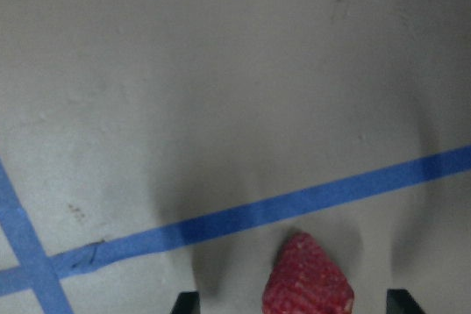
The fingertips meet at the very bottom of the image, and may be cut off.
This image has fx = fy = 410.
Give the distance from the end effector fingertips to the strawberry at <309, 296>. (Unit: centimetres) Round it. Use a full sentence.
From the fingertips, the distance to the strawberry at <309, 296> comes to 3 centimetres.

